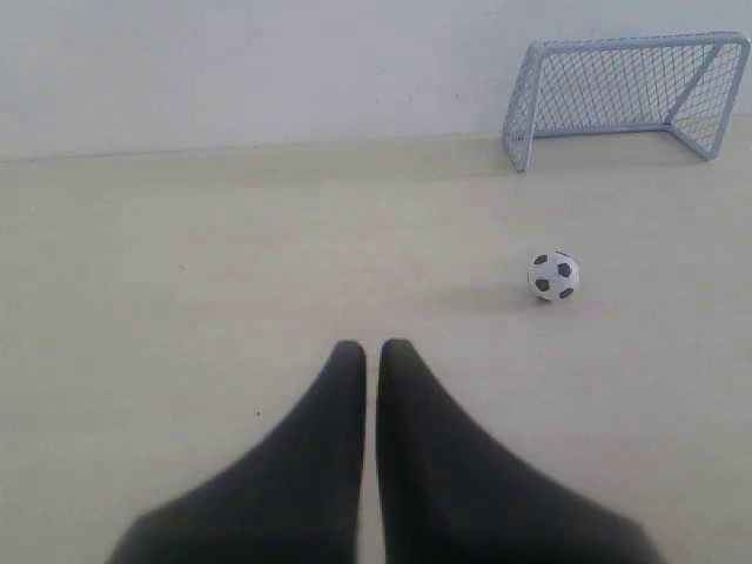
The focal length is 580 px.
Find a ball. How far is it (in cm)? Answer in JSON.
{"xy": [551, 274], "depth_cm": 39.9}
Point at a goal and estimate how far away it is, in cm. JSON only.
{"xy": [626, 95], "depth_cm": 65.4}
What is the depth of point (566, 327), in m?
0.40
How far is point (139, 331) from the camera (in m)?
0.41
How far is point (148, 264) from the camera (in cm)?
48.2
